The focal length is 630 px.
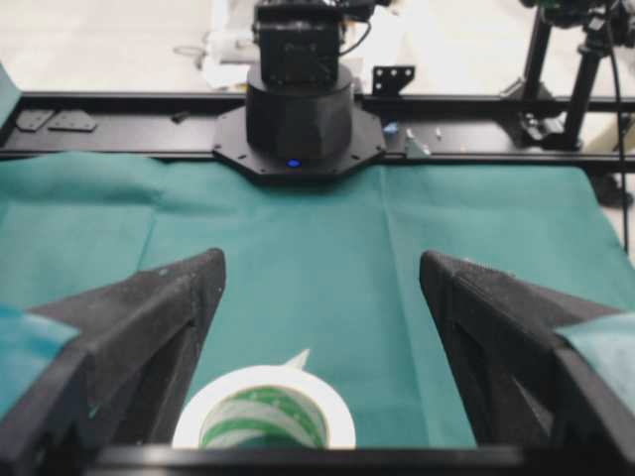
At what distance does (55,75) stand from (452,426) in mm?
2997

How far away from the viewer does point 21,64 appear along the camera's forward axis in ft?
10.257

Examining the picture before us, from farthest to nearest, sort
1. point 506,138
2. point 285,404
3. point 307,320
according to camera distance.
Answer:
point 506,138 > point 307,320 > point 285,404

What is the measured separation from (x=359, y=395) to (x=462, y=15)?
3.548m

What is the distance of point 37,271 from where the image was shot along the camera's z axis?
0.610m

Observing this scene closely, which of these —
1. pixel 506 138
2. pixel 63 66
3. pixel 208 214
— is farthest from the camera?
pixel 63 66

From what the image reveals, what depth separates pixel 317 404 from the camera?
1.378 feet

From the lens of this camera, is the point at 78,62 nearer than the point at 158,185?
No

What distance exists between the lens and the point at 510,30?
11.311ft

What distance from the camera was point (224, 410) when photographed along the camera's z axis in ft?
1.409

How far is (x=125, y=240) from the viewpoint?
2.140ft

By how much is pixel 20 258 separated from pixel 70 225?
6.4 cm

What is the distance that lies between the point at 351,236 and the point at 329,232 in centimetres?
2.3

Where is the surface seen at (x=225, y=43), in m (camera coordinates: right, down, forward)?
(-0.414, -0.978, 3.235)

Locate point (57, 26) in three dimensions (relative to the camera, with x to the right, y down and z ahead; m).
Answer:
(-1.431, -1.191, 3.605)

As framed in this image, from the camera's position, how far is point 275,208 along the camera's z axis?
2.284 feet

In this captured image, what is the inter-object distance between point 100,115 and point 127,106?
0.039 m

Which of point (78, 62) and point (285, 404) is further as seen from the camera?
point (78, 62)

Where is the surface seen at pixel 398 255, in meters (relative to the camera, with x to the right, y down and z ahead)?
(0.093, 0.022, 0.637)

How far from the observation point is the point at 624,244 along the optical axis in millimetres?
648

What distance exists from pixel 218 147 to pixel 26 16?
11.763 feet

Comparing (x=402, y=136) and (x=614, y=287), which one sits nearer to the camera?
(x=614, y=287)

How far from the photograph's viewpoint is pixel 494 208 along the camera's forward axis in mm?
700
